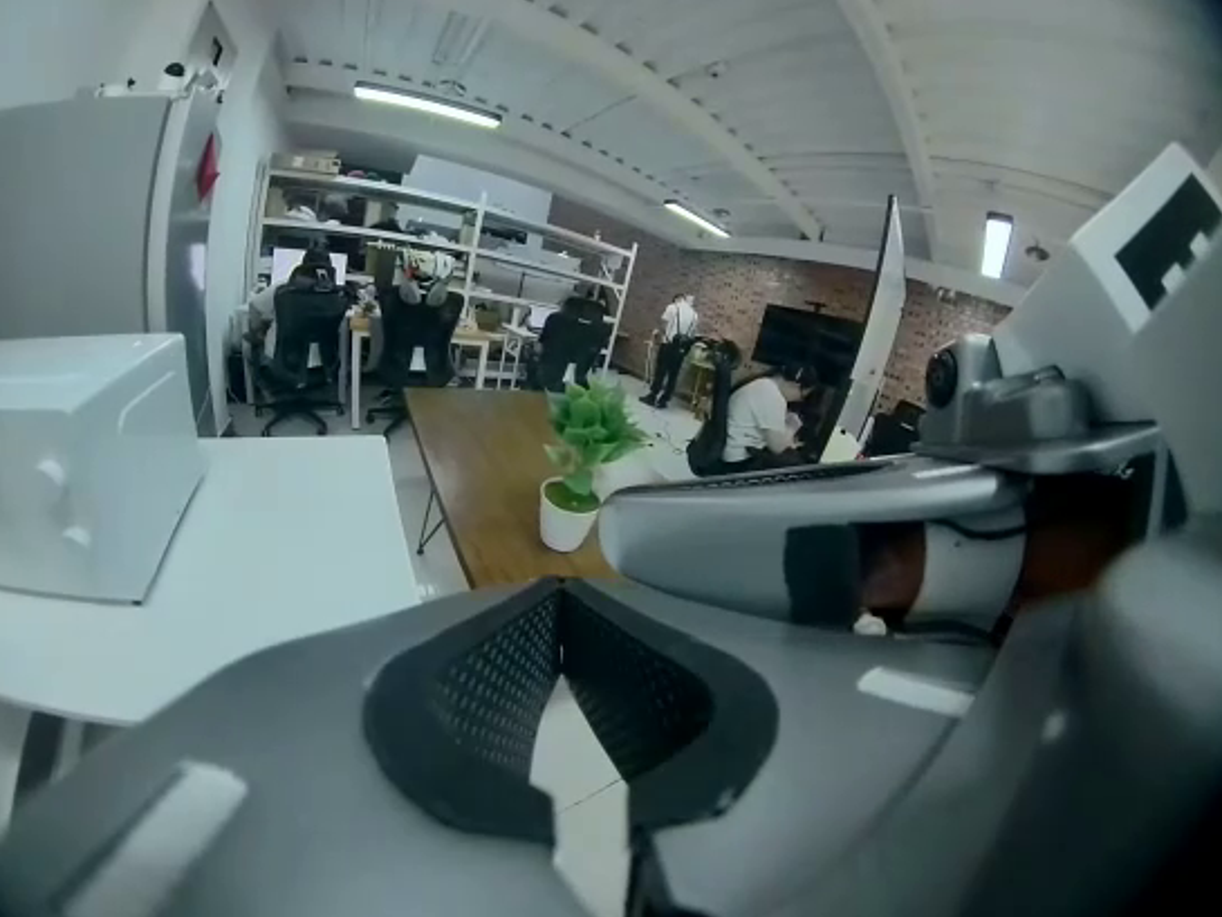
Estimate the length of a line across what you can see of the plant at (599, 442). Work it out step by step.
True size ≈ 12.9 cm
Endpoints: (559, 442), (644, 442)
Apparent size = 644 - 559 = 85 px
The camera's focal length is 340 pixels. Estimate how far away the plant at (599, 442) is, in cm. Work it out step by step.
Depth = focal length * true size / apparent size = 340 * 12.9 / 85 = 51.6 cm
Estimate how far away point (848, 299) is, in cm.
327.6
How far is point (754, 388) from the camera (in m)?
1.743
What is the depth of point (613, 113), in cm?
243.9
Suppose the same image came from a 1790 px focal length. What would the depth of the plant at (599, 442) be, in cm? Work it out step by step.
Depth = focal length * true size / apparent size = 1790 * 12.9 / 85 = 271.7 cm
